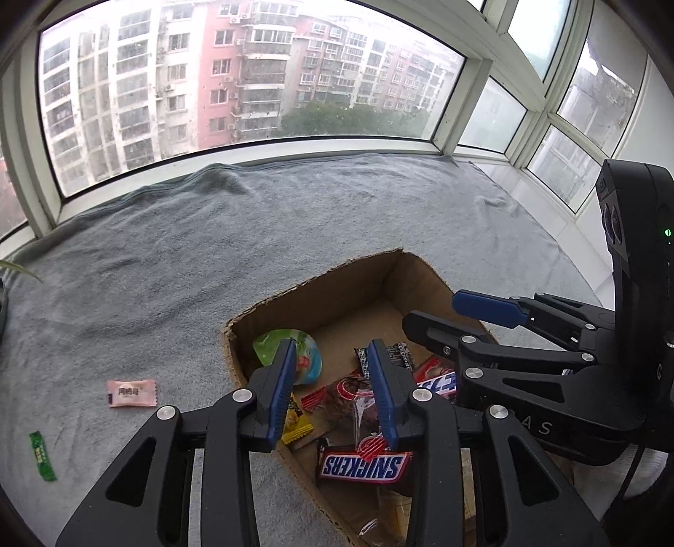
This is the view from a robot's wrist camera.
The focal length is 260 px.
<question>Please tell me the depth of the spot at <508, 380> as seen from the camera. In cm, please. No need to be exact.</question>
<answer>About 7 cm.</answer>
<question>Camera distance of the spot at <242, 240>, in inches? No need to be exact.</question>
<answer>About 11 in.</answer>
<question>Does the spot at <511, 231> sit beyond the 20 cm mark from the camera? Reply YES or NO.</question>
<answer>YES.</answer>
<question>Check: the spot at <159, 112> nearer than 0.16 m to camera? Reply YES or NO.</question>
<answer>NO.</answer>
